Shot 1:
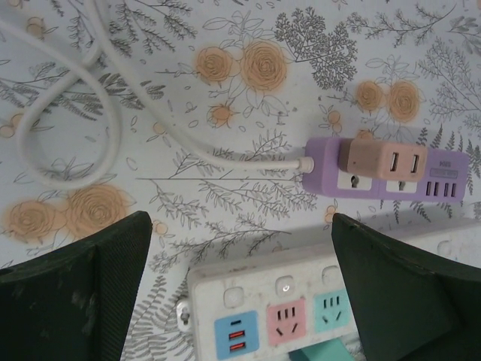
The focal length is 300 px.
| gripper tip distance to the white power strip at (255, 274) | 3.6 inches |
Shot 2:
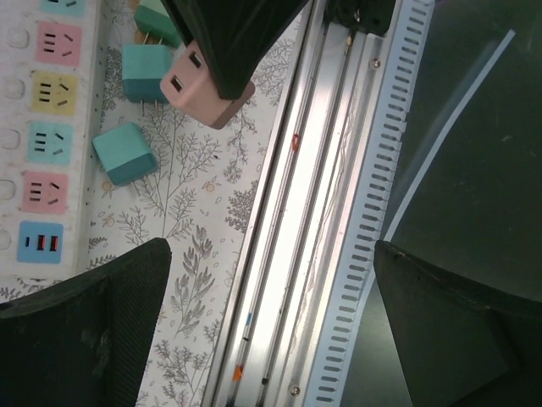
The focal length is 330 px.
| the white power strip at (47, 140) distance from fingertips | 9.3 inches |
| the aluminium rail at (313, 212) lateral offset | 1.8 inches to the right |
